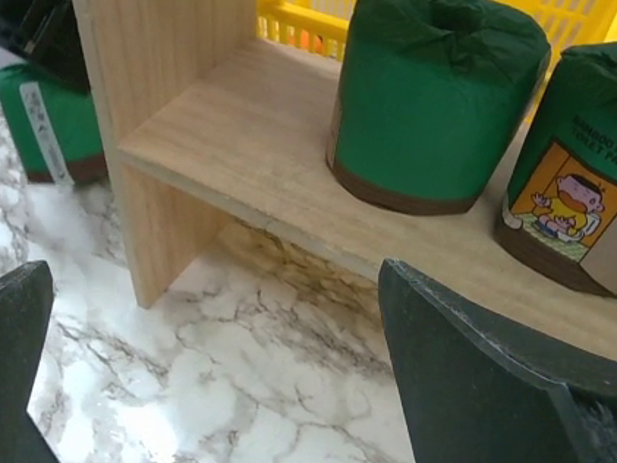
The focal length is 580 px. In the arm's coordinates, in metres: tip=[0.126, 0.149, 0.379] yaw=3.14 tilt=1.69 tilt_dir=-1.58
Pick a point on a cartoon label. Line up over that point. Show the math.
Cartoon label: pixel (588, 217)
Spot straight below the gripper: below the image
Error right in the image ≈ 0.193 m
Error up in the image ≈ 0.116 m
Image right, in the arm's axes = (cos(yaw), sin(yaw)) = (cos(3.14), sin(3.14)) = (-1.000, 0.002)
Image up, in the arm's axes = (-sin(yaw), cos(yaw)) = (-0.002, -1.000)
Move = error right × image right + error up × image up = 0.193 × (-1.000, 0.002) + 0.116 × (-0.002, -1.000) = (-0.193, -0.116) m
Target = tip + move = (0.126, 0.149) + (-0.193, -0.116) = (-0.067, 0.033) m
Length of the move = √((-0.193)² + (-0.116)²) = 0.225 m
Lined up to begin with (within 0.02 m)? 0.225 ≥ 0.02, so no
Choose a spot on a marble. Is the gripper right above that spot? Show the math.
Marble: pixel (226, 415)
Spot straight below the gripper: below the image
Error right in the image ≈ -0.005 m
Error up in the image ≈ 0.143 m
Image right, in the arm's axes = (cos(yaw), sin(yaw)) = (cos(3.14), sin(3.14)) = (-1.000, 0.002)
Image up, in the arm's axes = (-sin(yaw), cos(yaw)) = (-0.002, -1.000)
Move = error right × image right + error up × image up = -0.005 × (-1.000, 0.002) + 0.143 × (-0.002, -1.000) = (0.005, -0.143) m
Target = tip + move = (0.126, 0.149) + (0.005, -0.143) = (0.131, 0.006) m
Length of the move = √(0.005² + (-0.143)²) = 0.143 m
Lined up (within 0.02 m)? 0.143 ≥ 0.02, so no
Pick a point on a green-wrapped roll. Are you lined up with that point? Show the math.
Green-wrapped roll: pixel (444, 65)
Spot straight below the gripper: below the image
Error right in the image ≈ 0.117 m
Error up in the image ≈ 0.170 m
Image right, in the arm's axes = (cos(yaw), sin(yaw)) = (cos(3.14), sin(3.14)) = (-1.000, 0.002)
Image up, in the arm's axes = (-sin(yaw), cos(yaw)) = (-0.002, -1.000)
Move = error right × image right + error up × image up = 0.117 × (-1.000, 0.002) + 0.170 × (-0.002, -1.000) = (-0.117, -0.170) m
Target = tip + move = (0.126, 0.149) + (-0.117, -0.170) = (0.009, -0.021) m
Length of the move = √((-0.117)² + (-0.170)²) = 0.206 m
Lined up (within 0.02 m)? 0.206 ≥ 0.02, so no
